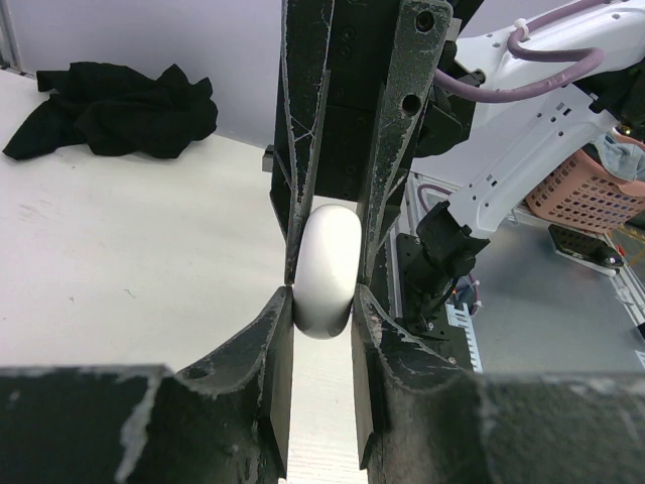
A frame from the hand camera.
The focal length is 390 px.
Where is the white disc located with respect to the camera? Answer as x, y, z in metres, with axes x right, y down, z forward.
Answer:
[0.000, 0.002, 0.128]
